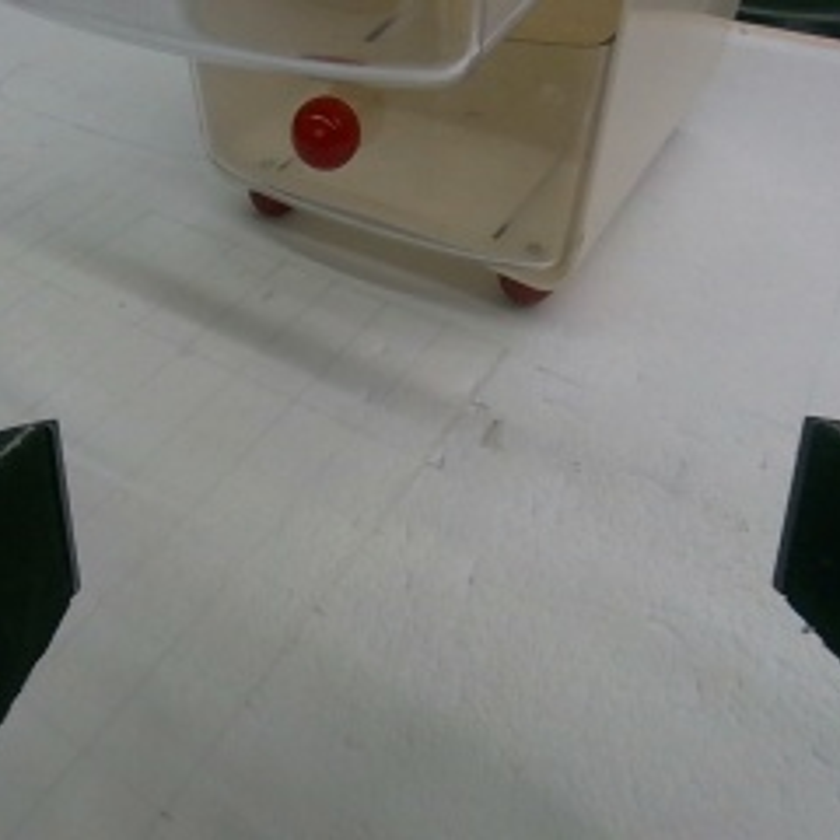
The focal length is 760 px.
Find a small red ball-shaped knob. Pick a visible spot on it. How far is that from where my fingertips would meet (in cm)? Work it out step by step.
Where the fingertips would meet: pixel (402, 463), depth ≈ 11.2 cm
Small red ball-shaped knob: pixel (323, 124), depth ≈ 18.3 cm
Ahead = object depth − fingertip depth = 18.3 − 11.2 = 7.1 cm
Right of the fingertips ≈ -1.3 cm
Down from the fingertips ≈ -7.7 cm
Total distance = √(ahead² + right² + down²) = √(7.1² + (-1.3)² + (-7.7)²) = 10.6 cm
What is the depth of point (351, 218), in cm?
21.5
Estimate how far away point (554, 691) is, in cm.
14.7
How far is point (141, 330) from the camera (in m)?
0.223
